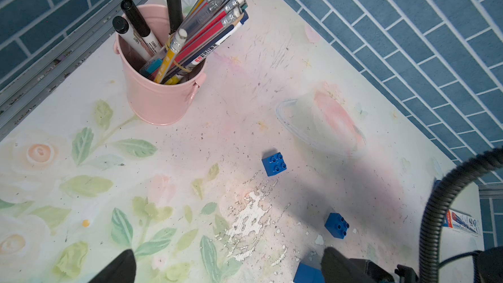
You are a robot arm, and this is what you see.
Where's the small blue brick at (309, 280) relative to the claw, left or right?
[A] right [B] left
[A] right
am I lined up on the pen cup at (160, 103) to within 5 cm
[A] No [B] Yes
[A] No
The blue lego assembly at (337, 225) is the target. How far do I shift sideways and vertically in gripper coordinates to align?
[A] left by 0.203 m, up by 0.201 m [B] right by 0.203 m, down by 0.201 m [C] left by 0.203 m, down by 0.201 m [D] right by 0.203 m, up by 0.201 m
[B] right by 0.203 m, down by 0.201 m
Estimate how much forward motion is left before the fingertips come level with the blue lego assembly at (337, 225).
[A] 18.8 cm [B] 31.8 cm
[A] 18.8 cm
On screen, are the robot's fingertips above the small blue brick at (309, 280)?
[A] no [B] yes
[B] yes
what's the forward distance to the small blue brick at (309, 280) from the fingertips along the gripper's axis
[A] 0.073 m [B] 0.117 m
[B] 0.117 m
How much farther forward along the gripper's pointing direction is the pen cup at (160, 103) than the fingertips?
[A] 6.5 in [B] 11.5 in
[A] 6.5 in
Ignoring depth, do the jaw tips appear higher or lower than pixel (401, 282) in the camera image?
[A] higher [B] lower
[A] higher
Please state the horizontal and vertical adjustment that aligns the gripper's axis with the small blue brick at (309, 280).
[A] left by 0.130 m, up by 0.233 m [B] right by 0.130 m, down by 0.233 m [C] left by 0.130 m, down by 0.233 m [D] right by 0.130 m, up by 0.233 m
[B] right by 0.130 m, down by 0.233 m
